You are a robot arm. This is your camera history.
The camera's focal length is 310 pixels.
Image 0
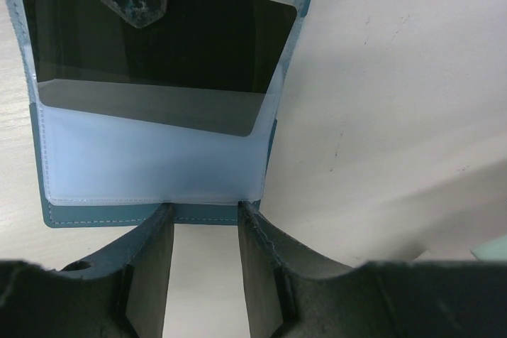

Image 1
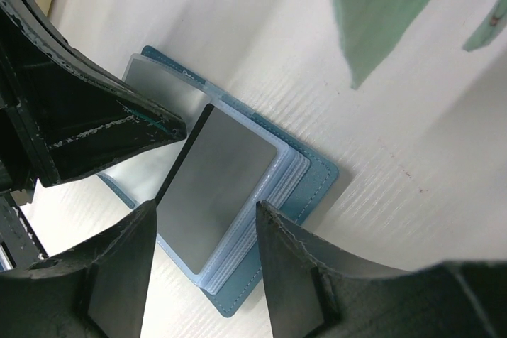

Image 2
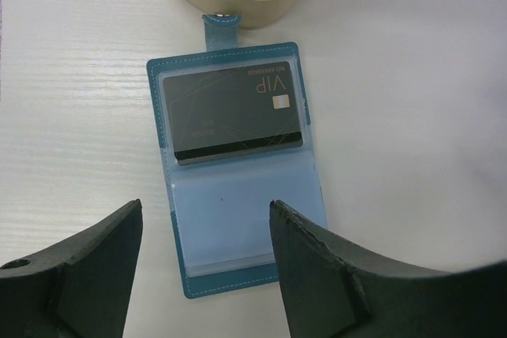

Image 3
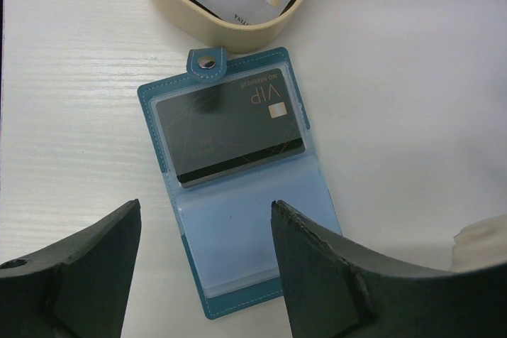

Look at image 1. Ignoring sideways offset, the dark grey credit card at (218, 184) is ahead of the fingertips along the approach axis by 25 millimetres.
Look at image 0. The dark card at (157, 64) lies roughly 70 millimetres from the fingertips.
